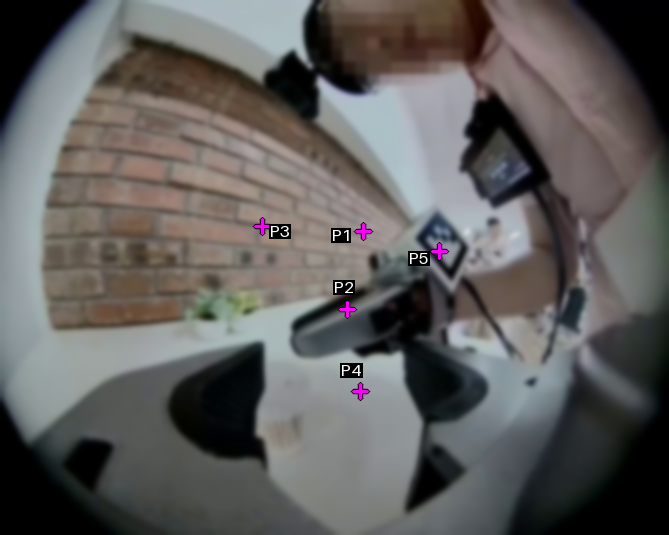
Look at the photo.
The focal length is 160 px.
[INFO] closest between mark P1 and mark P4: Mark P4.
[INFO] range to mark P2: 0.12 meters.
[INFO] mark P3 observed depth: 0.42 meters.
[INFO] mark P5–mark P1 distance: 0.78 meters.
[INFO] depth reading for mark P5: 0.13 meters.
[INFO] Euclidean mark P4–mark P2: 0.17 meters.
